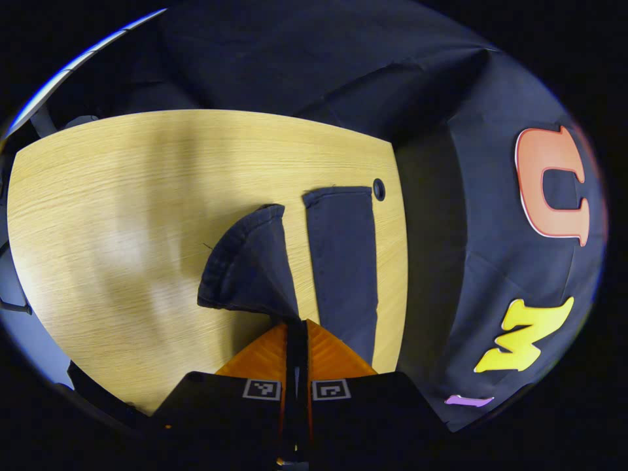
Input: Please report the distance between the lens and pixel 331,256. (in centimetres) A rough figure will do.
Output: I'd say 34 cm.
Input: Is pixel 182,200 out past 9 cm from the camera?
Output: yes
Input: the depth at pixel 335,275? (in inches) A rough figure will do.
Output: It's roughly 14 in from the lens.
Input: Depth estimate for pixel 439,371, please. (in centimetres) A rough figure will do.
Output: Somewhere near 49 cm.
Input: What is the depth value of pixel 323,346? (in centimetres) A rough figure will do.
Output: It's 11 cm away.
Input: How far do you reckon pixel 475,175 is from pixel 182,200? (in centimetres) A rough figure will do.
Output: ~53 cm
